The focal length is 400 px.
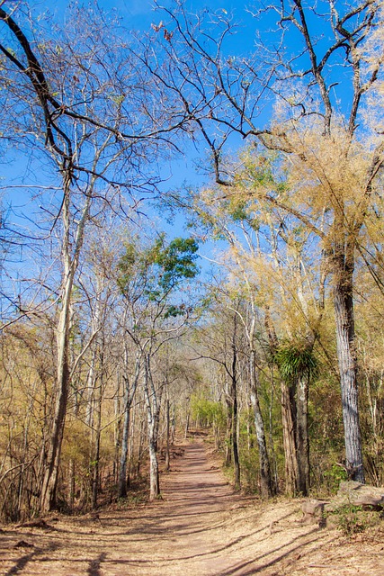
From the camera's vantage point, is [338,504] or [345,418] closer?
[338,504]

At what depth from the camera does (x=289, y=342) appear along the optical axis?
10.2 metres

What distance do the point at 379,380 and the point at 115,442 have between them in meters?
11.8

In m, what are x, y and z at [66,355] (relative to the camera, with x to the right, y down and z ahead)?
(-2.95, 1.59, 9.35)

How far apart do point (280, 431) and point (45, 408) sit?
38.6 ft

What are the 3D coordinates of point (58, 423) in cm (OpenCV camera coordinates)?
(-292, 295, 870)

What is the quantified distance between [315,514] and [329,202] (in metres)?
5.39

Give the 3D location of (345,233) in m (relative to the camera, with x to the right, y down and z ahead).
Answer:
(2.77, -0.98, 7.18)

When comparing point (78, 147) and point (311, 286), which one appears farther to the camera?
point (311, 286)

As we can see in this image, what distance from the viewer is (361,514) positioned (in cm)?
557

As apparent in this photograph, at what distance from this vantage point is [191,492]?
53.6ft

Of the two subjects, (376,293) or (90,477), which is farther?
(90,477)

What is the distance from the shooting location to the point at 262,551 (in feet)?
20.7

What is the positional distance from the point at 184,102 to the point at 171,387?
31.5 meters

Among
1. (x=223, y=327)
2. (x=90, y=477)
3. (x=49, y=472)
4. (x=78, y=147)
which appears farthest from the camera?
(x=223, y=327)

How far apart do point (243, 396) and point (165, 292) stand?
17085mm

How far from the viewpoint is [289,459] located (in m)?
10.4

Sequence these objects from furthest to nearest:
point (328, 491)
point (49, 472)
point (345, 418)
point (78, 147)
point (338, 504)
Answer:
point (328, 491) → point (49, 472) → point (345, 418) → point (338, 504) → point (78, 147)

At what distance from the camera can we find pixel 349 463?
679 centimetres

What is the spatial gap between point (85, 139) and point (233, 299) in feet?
32.0

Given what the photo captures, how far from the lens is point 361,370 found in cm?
1268

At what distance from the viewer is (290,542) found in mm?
6152

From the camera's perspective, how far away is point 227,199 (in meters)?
10.6
